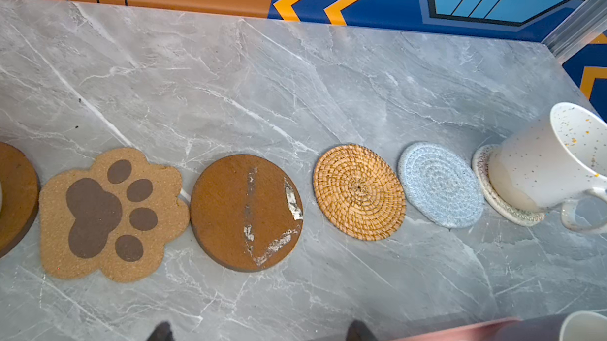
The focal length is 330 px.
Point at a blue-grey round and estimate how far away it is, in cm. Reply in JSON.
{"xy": [439, 186], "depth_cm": 38.9}
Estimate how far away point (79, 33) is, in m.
0.389
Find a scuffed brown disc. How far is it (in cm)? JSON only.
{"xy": [245, 210], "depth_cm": 31.4}
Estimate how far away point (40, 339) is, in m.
0.242
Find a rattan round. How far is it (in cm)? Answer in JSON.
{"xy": [358, 193], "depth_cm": 35.9}
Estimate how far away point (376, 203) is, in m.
0.359
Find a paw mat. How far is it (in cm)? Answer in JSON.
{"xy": [112, 215], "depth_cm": 29.0}
